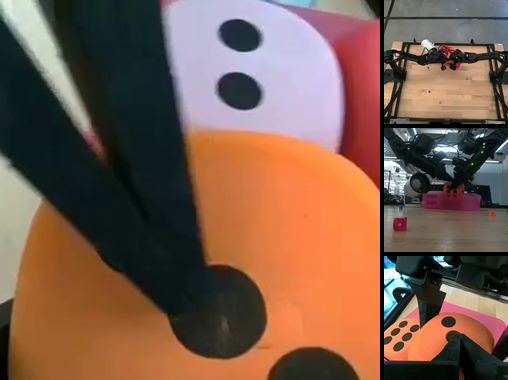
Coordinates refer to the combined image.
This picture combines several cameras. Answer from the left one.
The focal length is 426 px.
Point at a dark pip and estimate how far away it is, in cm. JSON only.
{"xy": [234, 325], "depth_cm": 7.6}
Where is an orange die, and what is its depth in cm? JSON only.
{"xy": [280, 248], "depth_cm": 7.8}
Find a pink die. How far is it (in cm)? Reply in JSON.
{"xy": [247, 72], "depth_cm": 14.6}
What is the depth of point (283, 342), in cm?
7.6
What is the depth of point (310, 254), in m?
0.078
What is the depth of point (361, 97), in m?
0.158
